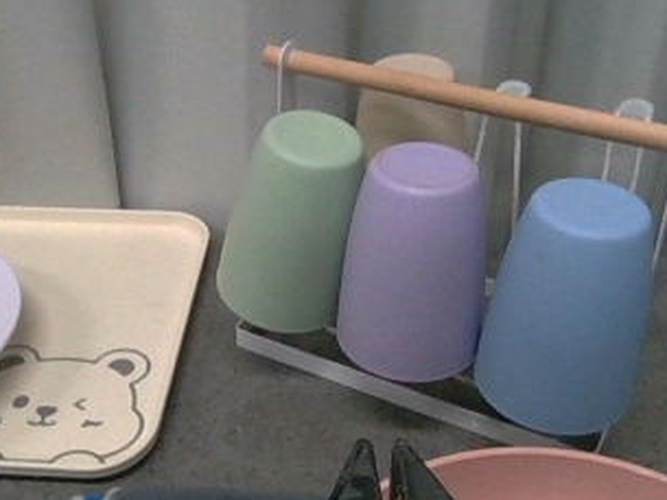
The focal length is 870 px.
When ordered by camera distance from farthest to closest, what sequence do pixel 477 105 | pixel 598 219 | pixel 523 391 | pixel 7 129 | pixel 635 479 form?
pixel 7 129
pixel 477 105
pixel 523 391
pixel 598 219
pixel 635 479

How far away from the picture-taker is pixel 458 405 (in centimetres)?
51.1

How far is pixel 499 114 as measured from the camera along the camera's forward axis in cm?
47.1

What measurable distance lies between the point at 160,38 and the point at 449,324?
30.3cm

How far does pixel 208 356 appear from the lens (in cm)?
54.7

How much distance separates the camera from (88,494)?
449mm

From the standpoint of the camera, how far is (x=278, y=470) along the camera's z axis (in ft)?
1.53

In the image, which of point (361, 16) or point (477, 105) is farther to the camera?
point (361, 16)

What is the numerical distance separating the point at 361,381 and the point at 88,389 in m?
0.16

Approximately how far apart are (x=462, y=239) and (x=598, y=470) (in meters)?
0.12

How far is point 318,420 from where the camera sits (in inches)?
19.73

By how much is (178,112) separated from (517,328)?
326mm

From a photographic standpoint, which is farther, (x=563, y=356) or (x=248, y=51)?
(x=248, y=51)

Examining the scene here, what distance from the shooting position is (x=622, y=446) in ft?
1.62

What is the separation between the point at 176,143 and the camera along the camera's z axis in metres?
0.65

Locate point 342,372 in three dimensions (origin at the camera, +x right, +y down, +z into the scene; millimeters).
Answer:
(5, 74, 523)

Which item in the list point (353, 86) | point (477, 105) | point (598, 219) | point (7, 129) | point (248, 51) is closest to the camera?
point (598, 219)

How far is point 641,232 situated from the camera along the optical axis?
38.1 centimetres

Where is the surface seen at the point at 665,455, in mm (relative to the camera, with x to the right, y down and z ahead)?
(184, 114, 489)

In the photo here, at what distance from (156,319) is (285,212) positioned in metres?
0.17

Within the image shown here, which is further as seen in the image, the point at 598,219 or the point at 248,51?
the point at 248,51

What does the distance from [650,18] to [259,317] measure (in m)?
0.33

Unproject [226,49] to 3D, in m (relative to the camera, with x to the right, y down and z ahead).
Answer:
(-0.073, -0.136, 0.589)
